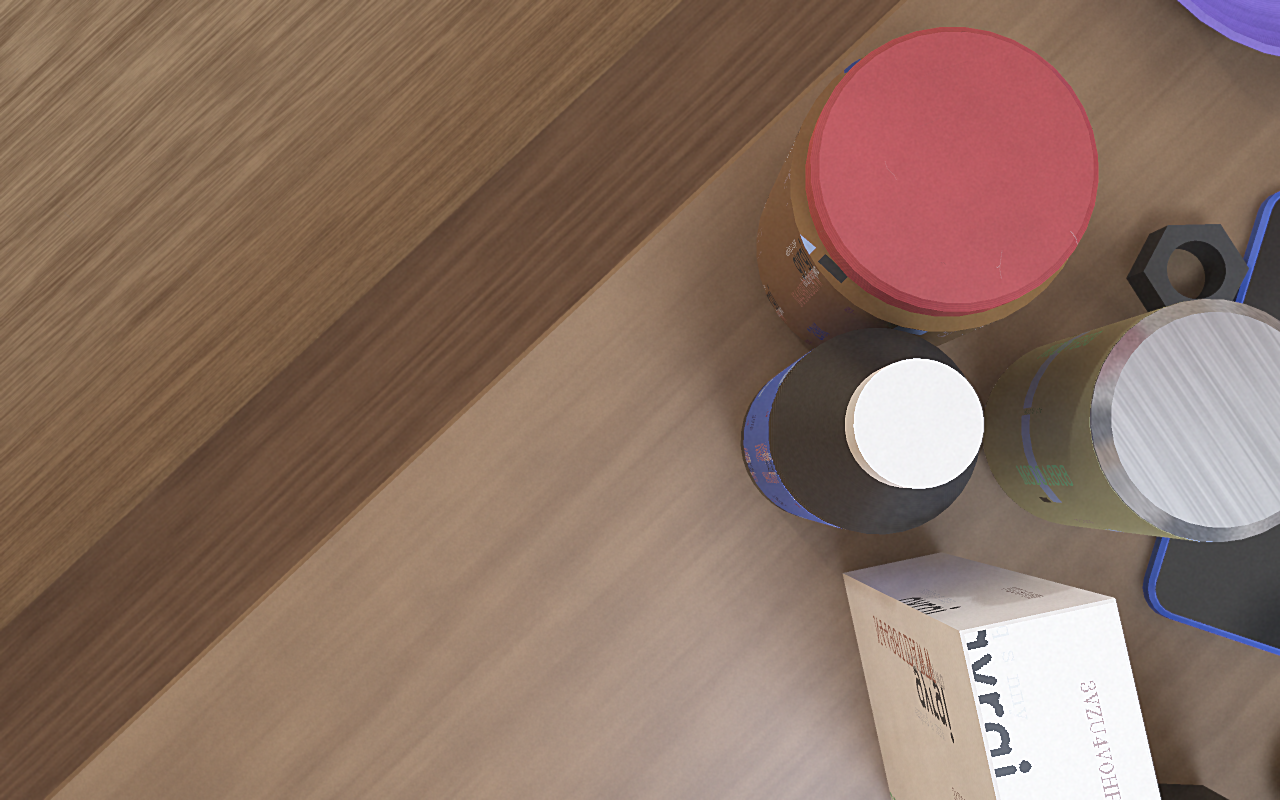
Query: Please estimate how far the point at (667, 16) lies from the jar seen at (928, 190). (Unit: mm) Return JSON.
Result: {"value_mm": 1068}
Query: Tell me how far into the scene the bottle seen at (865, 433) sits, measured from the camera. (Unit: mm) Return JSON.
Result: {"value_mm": 303}
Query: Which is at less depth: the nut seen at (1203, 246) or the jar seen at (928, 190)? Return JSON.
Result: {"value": "jar"}
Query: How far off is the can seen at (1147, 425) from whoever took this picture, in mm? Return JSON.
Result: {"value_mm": 353}
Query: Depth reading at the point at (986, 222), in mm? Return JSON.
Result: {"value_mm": 345}
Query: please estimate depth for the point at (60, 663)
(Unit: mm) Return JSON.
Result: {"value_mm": 1321}
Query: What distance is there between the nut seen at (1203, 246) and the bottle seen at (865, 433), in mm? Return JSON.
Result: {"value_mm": 229}
